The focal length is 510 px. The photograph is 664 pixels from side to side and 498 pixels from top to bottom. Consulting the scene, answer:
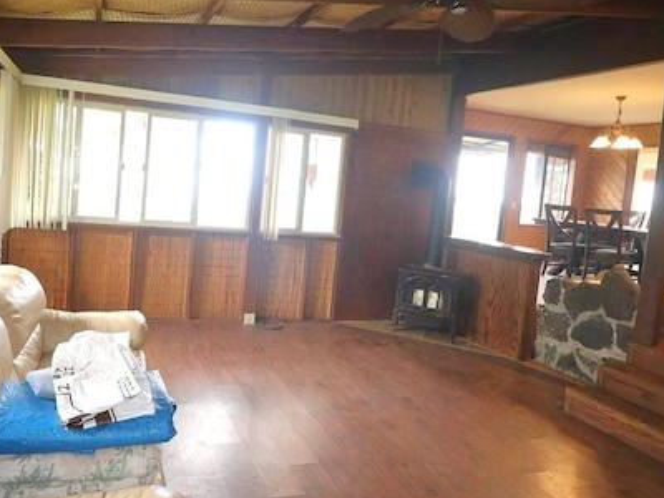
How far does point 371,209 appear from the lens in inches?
219

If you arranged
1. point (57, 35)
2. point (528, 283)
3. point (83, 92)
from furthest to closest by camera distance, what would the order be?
point (528, 283), point (83, 92), point (57, 35)

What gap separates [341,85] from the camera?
17.4 feet

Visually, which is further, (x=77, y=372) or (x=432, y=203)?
(x=432, y=203)

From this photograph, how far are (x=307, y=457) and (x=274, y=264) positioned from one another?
271cm

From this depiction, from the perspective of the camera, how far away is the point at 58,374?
1496 mm

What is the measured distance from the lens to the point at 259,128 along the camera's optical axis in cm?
490

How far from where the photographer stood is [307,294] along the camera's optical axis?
5456mm

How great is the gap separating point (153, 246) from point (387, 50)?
2.75 metres

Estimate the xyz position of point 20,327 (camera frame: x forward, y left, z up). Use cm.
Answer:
(234, 154, -39)

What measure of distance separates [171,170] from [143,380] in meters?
3.48

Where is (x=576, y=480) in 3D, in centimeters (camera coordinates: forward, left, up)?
(297, -124, -120)

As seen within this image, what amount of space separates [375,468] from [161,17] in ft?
10.3

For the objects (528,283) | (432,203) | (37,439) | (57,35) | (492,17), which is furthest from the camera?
(432,203)

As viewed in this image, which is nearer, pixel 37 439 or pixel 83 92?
pixel 37 439

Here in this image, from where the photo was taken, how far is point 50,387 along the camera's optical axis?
151 centimetres

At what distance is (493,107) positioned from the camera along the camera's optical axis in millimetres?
7035

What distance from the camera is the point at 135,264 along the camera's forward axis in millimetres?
4614

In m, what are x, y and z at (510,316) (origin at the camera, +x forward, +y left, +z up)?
(4.96, -1.57, -0.59)

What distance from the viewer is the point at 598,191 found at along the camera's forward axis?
29.0 feet

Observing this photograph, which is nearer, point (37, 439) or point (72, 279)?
point (37, 439)

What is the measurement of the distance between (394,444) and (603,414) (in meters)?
1.51

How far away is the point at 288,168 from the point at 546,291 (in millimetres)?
2606
